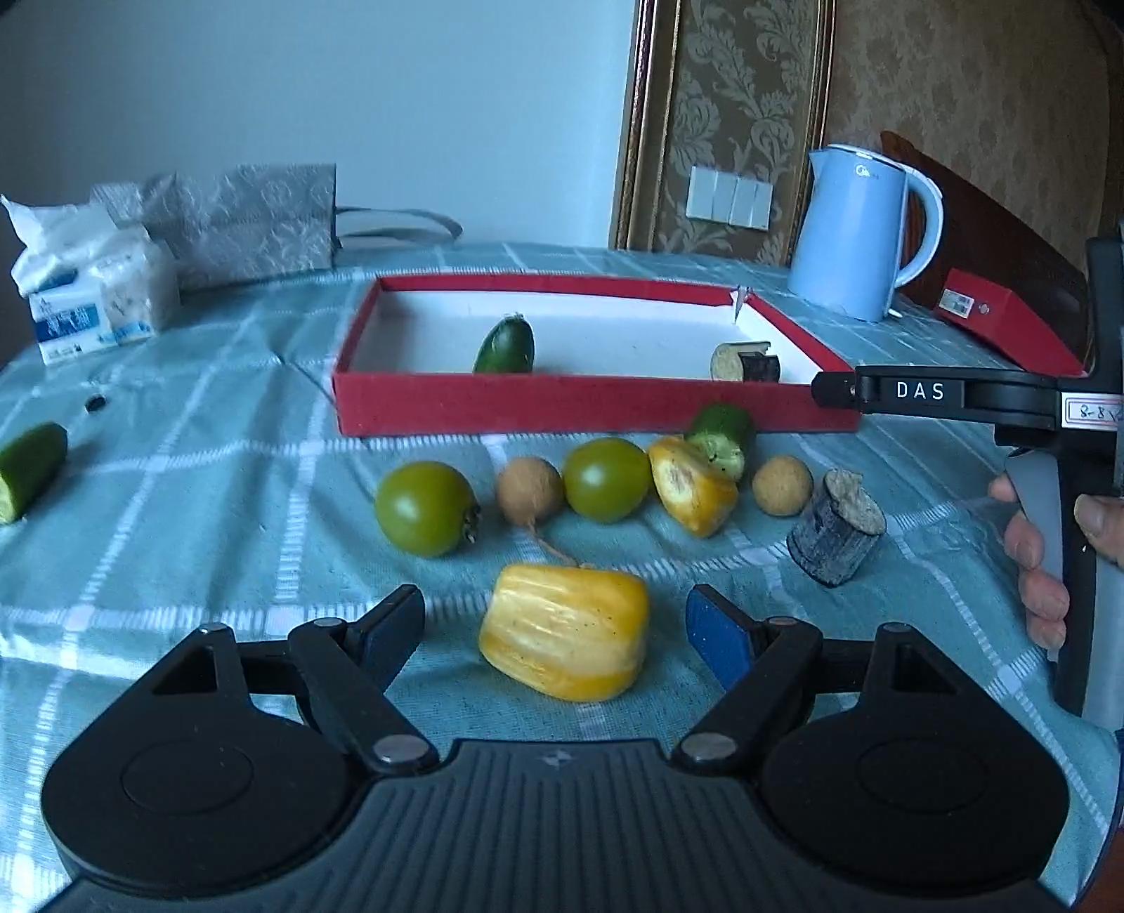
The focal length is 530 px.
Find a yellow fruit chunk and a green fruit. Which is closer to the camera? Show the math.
Yellow fruit chunk: at (566, 654), depth ≈ 13.6 cm
Green fruit: at (504, 346), depth ≈ 27.5 cm
Depths: 13.6 < 27.5
Closer: yellow fruit chunk
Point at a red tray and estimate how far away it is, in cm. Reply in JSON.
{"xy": [591, 411], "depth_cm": 25.8}
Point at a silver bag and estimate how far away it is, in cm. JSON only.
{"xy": [246, 218], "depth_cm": 42.5}
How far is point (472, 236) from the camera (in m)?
0.773
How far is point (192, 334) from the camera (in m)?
0.345
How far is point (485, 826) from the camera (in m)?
0.046
